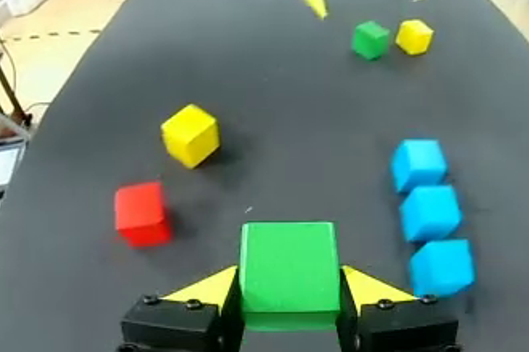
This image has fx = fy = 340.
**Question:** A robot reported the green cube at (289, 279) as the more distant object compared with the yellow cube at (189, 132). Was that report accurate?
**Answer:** no

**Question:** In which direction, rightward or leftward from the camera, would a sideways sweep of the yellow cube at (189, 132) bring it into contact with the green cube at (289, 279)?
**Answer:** rightward

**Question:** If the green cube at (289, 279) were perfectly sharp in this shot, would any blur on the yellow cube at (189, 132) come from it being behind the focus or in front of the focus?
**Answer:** behind the focus

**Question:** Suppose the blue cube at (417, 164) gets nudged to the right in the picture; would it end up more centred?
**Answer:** no

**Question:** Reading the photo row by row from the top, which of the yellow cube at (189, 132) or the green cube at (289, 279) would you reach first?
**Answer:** the yellow cube

